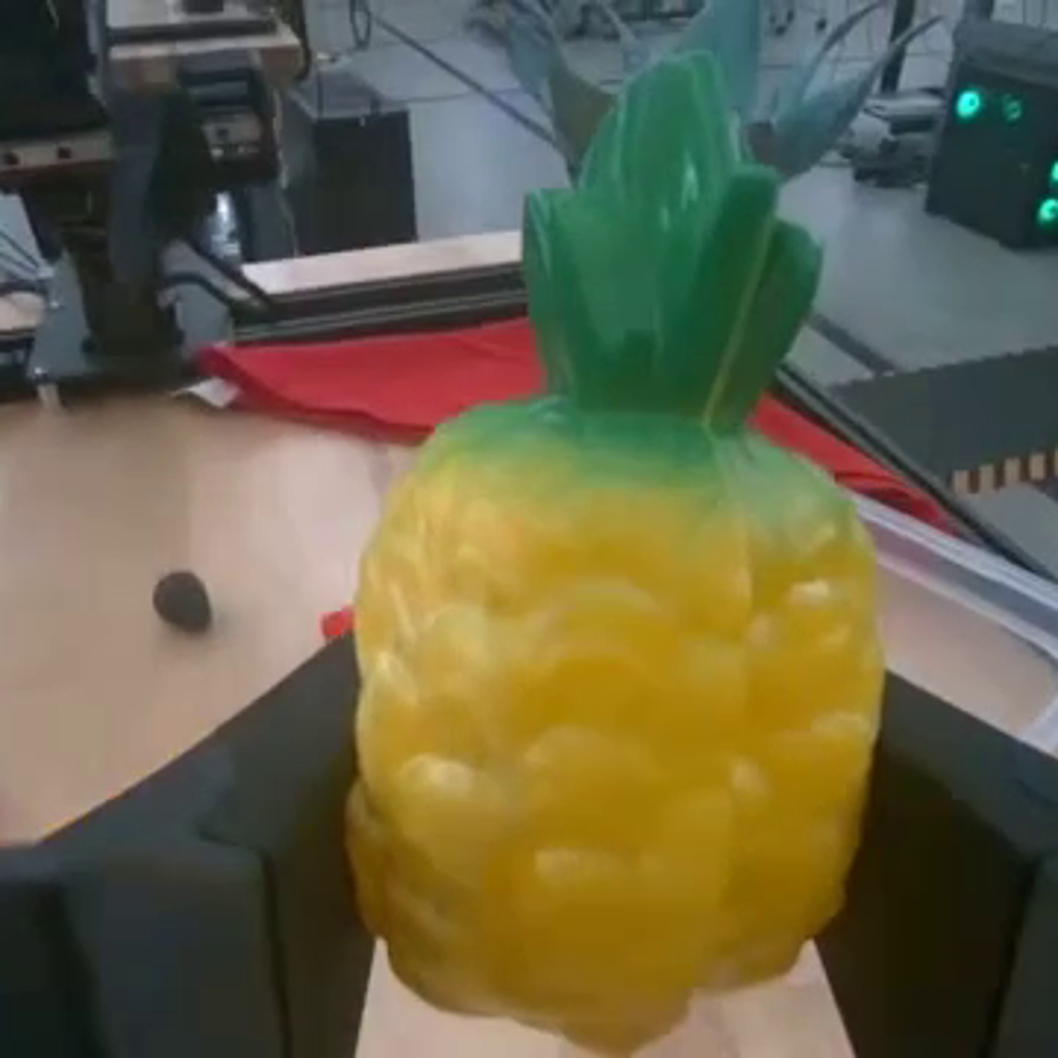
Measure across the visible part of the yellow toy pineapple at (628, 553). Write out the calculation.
Actual size: about 4.1 cm
Endpoints: (370, 543), (873, 564)
Apparent size = sqrt((873 - 370)^2 + (564 - 543)^2) = 503 px
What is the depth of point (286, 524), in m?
0.483
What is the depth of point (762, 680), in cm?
7.0
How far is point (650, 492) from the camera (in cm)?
7.2
